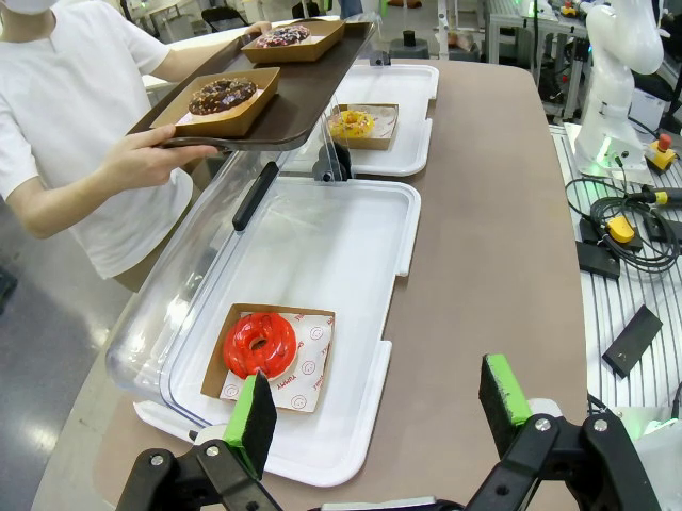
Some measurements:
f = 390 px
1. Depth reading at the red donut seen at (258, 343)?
17.9 inches.
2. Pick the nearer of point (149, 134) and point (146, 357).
Point (146, 357).
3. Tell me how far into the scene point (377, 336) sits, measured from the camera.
17.9 inches.
